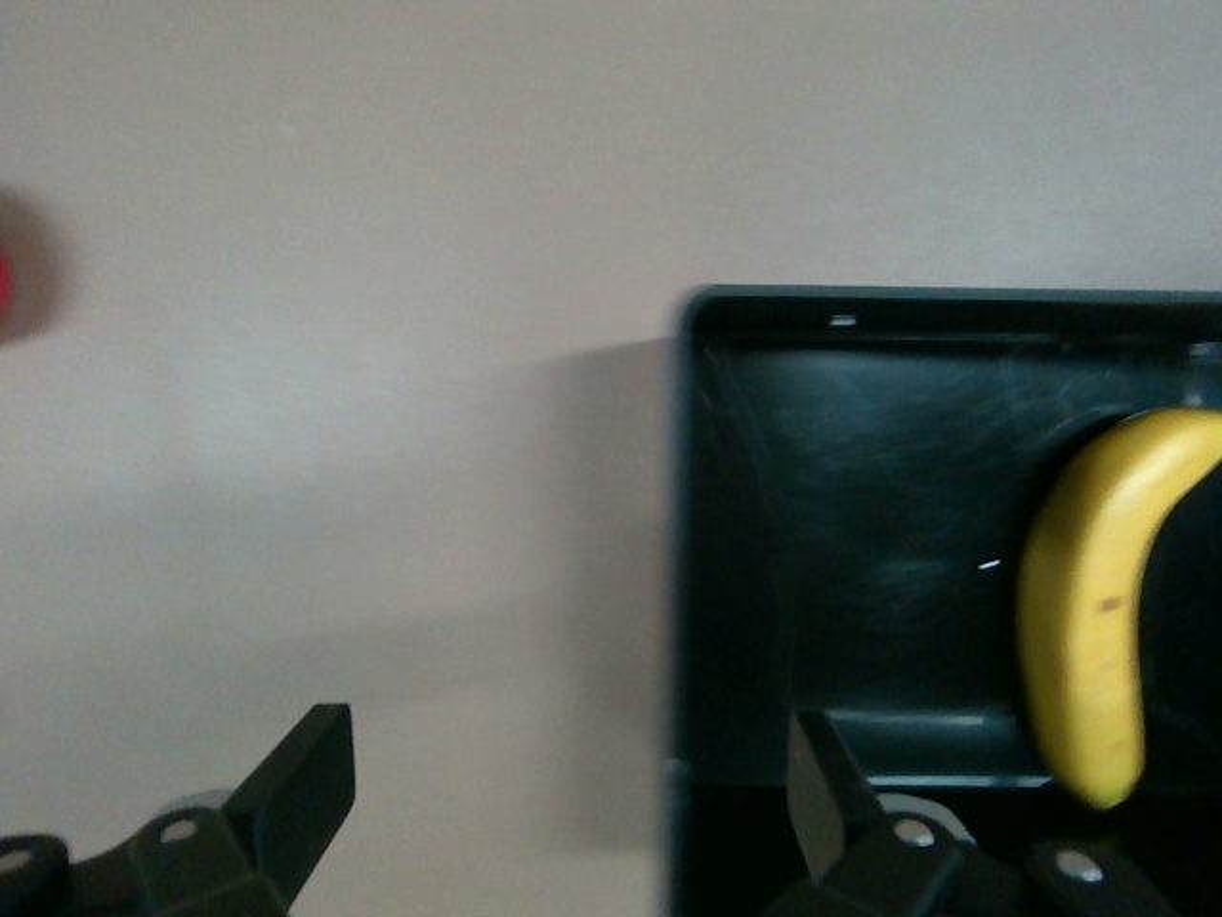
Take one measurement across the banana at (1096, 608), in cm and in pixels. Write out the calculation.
Actual size ≈ 16.8 cm
Edge pixels: (1054, 774), (1146, 413)
Apparent size = √((1146 - 1054)² + (774 - 413)²) = 373 px
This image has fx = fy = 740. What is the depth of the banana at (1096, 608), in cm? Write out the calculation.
Distance = focal length · actual size / apparent size = 740 · 16.8 / 373 = 33.3 cm
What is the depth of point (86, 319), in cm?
34.4
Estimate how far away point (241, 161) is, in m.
0.334
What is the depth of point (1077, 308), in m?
0.261
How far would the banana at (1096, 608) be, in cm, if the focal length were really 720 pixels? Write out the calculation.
Distance = focal length · actual size / apparent size = 720 · 16.8 / 373 = 32.4 cm
